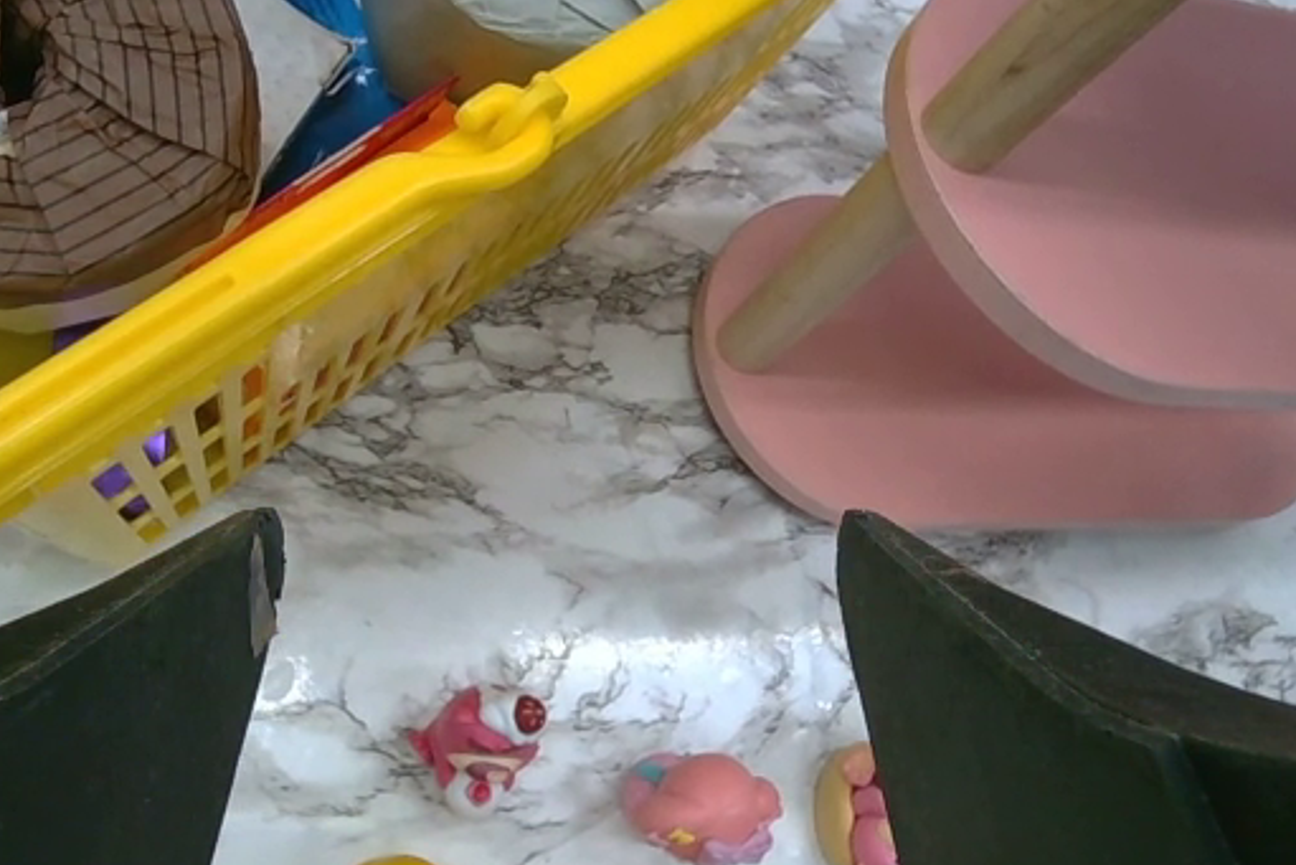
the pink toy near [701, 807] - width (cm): 4.0
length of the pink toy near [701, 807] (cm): 5.8
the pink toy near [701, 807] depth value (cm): 36.4
